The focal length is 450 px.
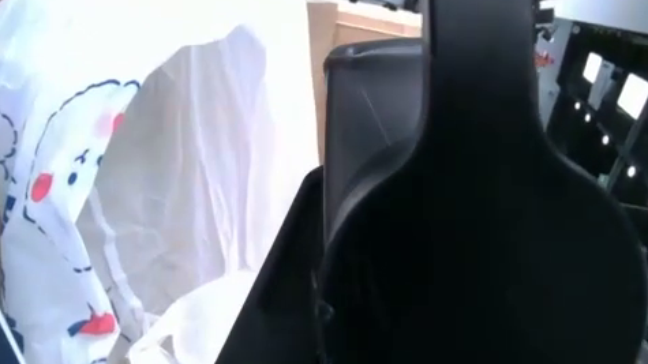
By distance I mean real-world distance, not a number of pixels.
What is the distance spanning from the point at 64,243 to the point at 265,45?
188mm

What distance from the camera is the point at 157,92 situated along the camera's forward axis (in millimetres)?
353

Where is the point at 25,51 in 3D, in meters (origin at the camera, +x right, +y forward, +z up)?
(-0.147, 0.239, 0.065)

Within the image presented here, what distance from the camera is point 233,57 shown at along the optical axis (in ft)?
1.16

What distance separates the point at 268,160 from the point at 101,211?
127 millimetres

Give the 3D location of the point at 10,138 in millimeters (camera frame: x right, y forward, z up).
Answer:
(-161, 247, 22)

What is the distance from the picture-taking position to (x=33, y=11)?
24.0 centimetres

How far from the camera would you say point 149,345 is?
38.1 cm

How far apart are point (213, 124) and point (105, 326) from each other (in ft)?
0.60

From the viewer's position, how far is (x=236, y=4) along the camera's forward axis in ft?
0.88

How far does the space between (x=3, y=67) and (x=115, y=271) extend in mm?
169

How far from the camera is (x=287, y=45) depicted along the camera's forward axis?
337 millimetres

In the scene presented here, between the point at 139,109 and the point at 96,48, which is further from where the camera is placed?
the point at 139,109

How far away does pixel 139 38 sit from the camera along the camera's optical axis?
0.796ft

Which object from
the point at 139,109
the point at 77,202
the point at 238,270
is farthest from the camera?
the point at 238,270

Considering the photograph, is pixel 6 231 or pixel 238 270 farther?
pixel 238 270

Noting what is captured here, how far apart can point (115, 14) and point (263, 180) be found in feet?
0.56

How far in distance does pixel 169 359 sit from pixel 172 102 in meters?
0.21

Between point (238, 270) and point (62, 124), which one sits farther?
point (238, 270)

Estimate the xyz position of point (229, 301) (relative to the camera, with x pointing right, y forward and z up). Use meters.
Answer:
(-0.084, 0.408, -0.108)

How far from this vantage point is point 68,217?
23.2cm

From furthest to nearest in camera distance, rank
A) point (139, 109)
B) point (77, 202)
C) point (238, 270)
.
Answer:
point (238, 270)
point (139, 109)
point (77, 202)

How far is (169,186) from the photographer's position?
0.39m
